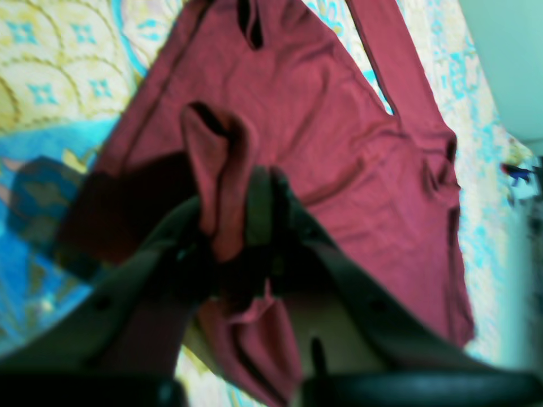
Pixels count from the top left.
camera range to the spot at <446, 19>: 23.2 in
line length the spot at <498, 181> to the spot at <229, 53>: 34.8 in
the spot at <161, 113> distance from lens: 7.3 in
Euclidean the spot at <446, 19>–the spot at <340, 47>: 15.9 in
3D dist the spot at <519, 18> to the spot at <161, 113>: 30.1 in
less depth (the spot at <229, 53> vs the spot at <340, 47>): The spot at <229, 53>
depth of the spot at <519, 18>: 24.7 in
